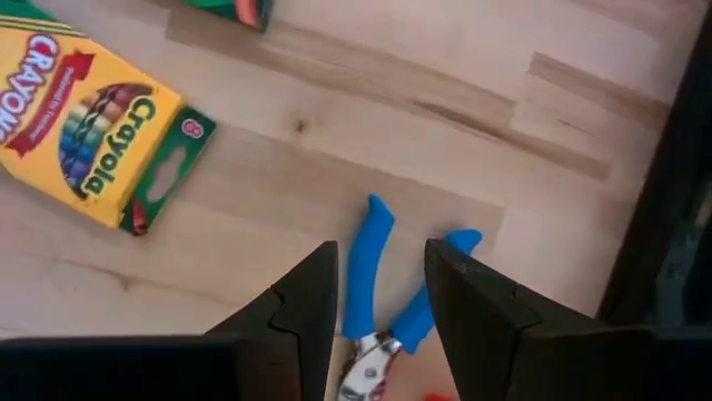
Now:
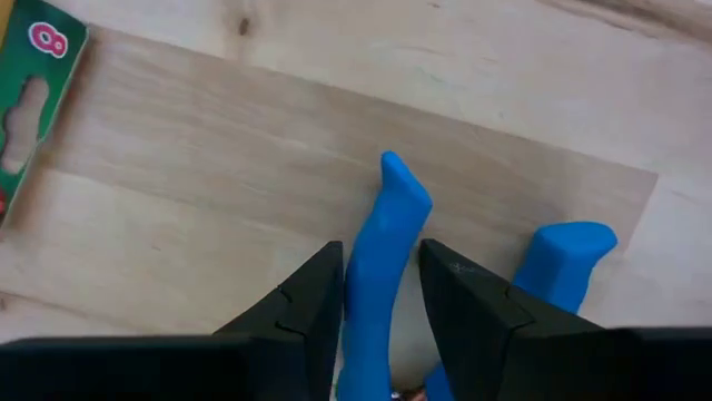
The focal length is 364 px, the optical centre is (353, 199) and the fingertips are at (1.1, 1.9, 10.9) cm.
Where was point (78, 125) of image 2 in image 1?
[201, 175]
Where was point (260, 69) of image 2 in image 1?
[308, 149]
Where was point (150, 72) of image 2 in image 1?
[247, 148]
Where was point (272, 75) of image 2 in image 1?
[313, 152]
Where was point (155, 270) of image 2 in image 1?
[232, 259]
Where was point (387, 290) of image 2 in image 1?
[371, 263]
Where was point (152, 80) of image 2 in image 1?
[248, 152]
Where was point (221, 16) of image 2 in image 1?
[289, 121]
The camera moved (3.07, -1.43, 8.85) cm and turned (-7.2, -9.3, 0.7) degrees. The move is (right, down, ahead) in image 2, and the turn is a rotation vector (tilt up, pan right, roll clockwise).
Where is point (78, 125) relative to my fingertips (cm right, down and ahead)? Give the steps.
Same point in image 1: (201, 175)
Lens distortion: small
Corrected for the turn = (201, 175) rotated by (7.2, 9.3, -0.7) degrees = (264, 132)
Shift in x = 264 − 78 = 186 px
Pixels from centre = 264 − 353 = -89 px
Depth = (focal length × move right − pixels from centre × move ahead) / shift = (364 × 3.07 − (-89) × 8.85) / 186 = (1117.48 − (-787.65)) / 186 = 1905.13 / 186 = 10.2 cm
Right of the camera = (x − centre x) × depth / focal length = (78 − 353) × 10.2 / 364 = -7.7 cm
Down from the camera = (y − centre y) × depth / focal length = (125 − 199) × 10.2 / 364 = -2.1 cm
Offset = (right, down, depth) − fingertips = (-7.7, -2.1, 10.2) − (1.1, 1.9, 10.9) = (-8.8, -4.0, -0.7) cm
Is that point where the fingertips would close? no
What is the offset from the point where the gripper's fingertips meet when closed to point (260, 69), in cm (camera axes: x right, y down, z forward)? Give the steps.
Same point in image 1: (308, 149)
Lens distortion: small
Corrected for the turn = (308, 149) rotated by (7.2, 9.3, -0.7) degrees = (366, 102)
Shift in x = 366 − 260 = 106 px
Pixels from centre = 366 − 353 = 13 px
Depth = (focal length × move right − pixels from centre × move ahead) / shift = (364 × 3.07 − 13 × 8.85) / 106 = (1117.48 − 115.05) / 106 = 1002.43 / 106 = 9.5 cm
Right of the camera = (x − centre x) × depth / focal length = (260 − 353) × 9.5 / 364 = -2.4 cm
Down from the camera = (y − centre y) × depth / focal length = (69 − 199) × 9.5 / 364 = -3.4 cm
Offset = (right, down, depth) − fingertips = (-2.4, -3.4, 9.5) − (1.1, 1.9, 10.9) = (-3.5, -5.3, -1.4) cm
Is that point where the fingertips would close? no
